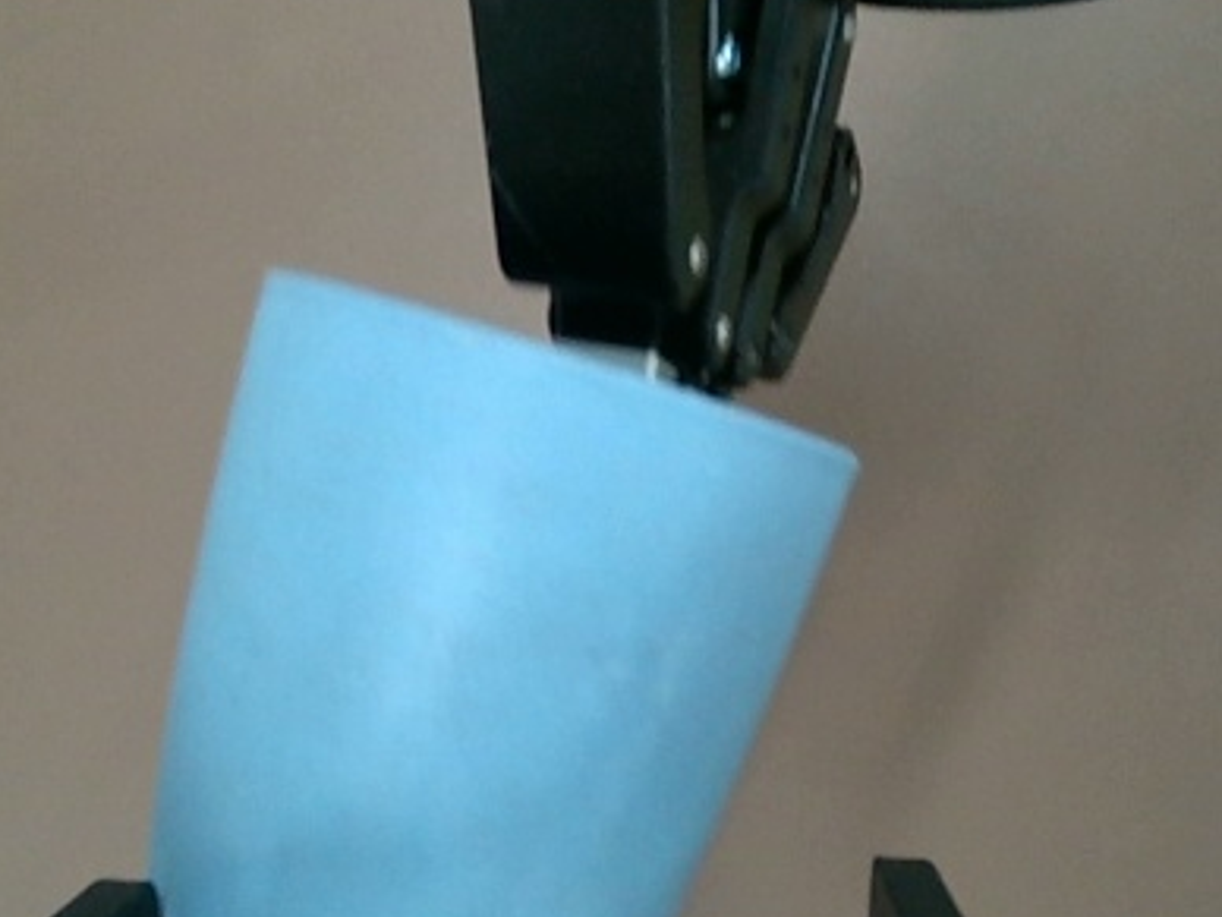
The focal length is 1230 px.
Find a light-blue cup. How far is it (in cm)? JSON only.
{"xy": [505, 581], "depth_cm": 13.8}
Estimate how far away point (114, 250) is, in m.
0.571
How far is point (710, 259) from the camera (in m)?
0.218
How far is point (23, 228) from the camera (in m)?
0.573
